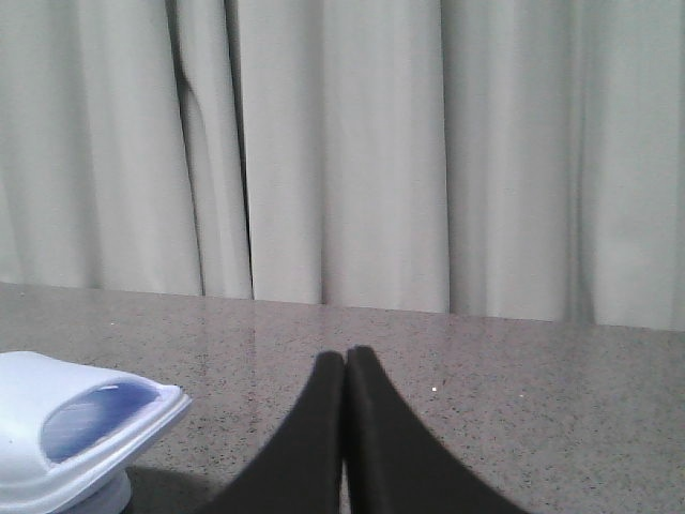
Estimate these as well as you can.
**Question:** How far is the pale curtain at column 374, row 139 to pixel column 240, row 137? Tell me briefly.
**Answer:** Estimated: 17.8 cm.

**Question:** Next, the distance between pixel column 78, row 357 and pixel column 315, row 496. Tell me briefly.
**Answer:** Roughly 54.7 cm in a straight line.

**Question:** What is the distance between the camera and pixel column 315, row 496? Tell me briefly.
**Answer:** That's 6.4 cm.

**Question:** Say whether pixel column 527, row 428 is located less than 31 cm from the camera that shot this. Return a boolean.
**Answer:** False

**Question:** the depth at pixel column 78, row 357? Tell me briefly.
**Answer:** Maybe 53.4 cm.

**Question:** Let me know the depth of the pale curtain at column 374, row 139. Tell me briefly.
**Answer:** I'd say 65.0 cm.

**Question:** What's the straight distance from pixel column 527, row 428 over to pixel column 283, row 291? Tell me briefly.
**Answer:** 38.2 cm or so.

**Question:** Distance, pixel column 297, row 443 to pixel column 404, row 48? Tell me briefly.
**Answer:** Straight line: 58.6 cm.

